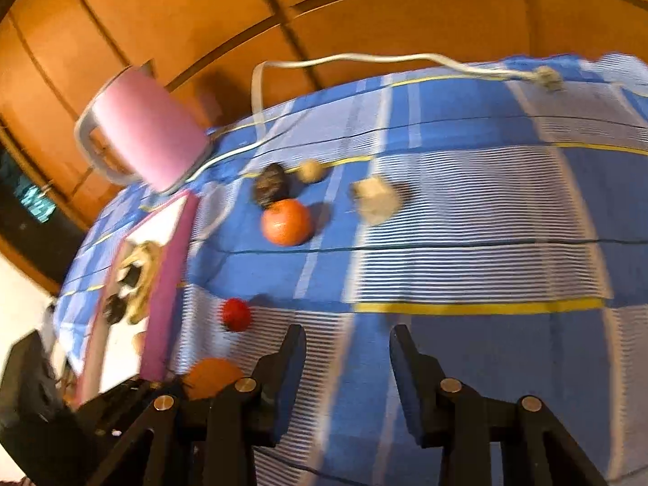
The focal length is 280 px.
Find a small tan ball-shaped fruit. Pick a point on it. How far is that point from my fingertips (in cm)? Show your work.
Where the fingertips would meet: pixel (349, 334), depth: about 12.9 cm
Small tan ball-shaped fruit: pixel (311, 170), depth: about 25.6 cm
Forward = object depth - fingertip depth = 25.6 - 12.9 = 12.7 cm
Right of the fingertips: about -3.5 cm
Down from the fingertips: about -11.9 cm
Distance = sqrt(forward^2 + right^2 + down^2) = sqrt(12.7^2 + (-3.5)^2 + (-11.9)^2) = 17.8 cm
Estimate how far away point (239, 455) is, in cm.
4.9
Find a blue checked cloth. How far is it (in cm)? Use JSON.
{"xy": [548, 258], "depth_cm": 14.4}
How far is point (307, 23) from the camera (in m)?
0.320
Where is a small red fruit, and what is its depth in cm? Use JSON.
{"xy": [236, 316], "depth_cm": 18.3}
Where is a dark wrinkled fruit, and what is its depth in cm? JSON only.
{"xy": [271, 187], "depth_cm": 24.9}
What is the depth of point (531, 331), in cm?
12.8
